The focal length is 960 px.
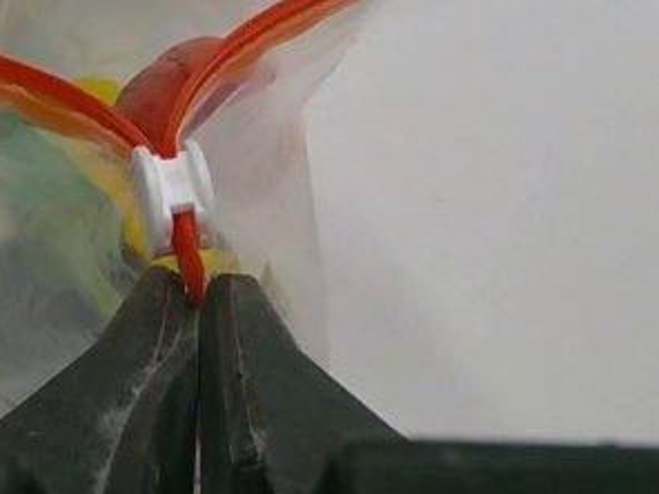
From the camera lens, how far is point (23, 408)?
9.1 cm

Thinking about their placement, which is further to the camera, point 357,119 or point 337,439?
point 357,119

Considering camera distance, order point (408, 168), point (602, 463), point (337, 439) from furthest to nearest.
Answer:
point (408, 168), point (337, 439), point (602, 463)

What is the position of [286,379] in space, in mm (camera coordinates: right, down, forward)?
(-5, 14, 102)

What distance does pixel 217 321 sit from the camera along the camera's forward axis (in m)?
0.119

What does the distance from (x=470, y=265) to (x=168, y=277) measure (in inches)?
12.77

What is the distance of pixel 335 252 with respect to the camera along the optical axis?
42.7 centimetres

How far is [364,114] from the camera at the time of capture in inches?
18.76

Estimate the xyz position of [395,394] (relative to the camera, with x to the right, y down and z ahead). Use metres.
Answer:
(0.025, 0.059, 0.398)

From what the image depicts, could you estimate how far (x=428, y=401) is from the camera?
0.401 meters

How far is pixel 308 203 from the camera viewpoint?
434mm

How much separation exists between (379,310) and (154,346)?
0.311 metres

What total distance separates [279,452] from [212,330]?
0.126 ft

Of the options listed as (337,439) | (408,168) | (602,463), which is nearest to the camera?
(602,463)

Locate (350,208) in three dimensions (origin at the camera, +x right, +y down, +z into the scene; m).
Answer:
(0.008, -0.018, 0.443)

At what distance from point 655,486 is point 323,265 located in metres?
0.385

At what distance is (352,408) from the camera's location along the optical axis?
0.093 meters

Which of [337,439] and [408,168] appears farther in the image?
[408,168]

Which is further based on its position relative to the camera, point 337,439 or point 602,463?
point 337,439

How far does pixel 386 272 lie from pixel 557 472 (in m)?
0.393

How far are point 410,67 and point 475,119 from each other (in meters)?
0.042

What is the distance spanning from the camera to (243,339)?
114mm

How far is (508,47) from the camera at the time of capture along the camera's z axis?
0.534m
